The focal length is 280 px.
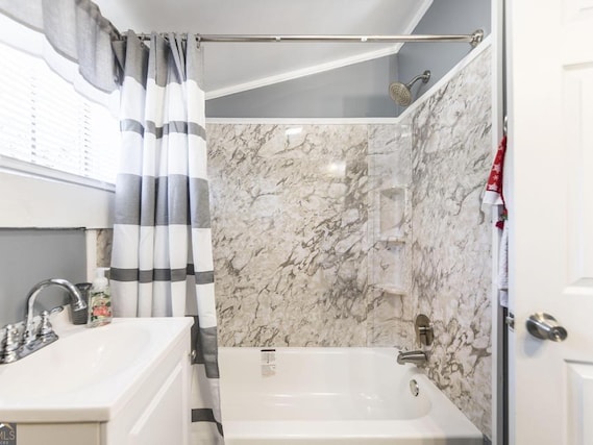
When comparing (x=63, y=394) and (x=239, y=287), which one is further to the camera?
(x=239, y=287)

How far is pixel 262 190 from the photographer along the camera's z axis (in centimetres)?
192

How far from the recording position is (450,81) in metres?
1.37

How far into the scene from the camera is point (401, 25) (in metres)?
1.77

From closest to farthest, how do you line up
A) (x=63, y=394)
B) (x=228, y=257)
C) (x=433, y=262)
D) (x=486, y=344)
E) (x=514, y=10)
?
(x=63, y=394), (x=514, y=10), (x=486, y=344), (x=433, y=262), (x=228, y=257)

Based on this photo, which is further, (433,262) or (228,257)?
(228,257)

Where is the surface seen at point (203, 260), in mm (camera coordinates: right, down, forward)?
(-383, 154, 1133)

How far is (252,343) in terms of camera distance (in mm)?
1901

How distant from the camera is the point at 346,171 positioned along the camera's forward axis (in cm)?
194

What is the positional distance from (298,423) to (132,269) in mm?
876

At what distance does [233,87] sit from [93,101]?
3.56ft

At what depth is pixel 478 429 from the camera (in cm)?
112

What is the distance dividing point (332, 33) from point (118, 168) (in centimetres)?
144

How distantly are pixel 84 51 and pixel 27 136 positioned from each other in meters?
0.42

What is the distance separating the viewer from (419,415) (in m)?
1.44

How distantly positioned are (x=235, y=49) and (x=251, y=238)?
1.15m

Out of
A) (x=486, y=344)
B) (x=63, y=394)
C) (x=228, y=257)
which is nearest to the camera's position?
(x=63, y=394)

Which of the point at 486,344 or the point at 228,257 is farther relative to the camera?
the point at 228,257

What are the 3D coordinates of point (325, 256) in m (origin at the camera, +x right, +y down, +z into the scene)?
(0.19, 0.24, 1.93)

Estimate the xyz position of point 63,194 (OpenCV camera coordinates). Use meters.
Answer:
(-0.78, -0.09, 0.90)

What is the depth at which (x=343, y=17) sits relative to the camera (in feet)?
5.11

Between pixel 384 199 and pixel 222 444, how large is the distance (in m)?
1.58

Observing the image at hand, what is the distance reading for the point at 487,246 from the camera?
3.67ft
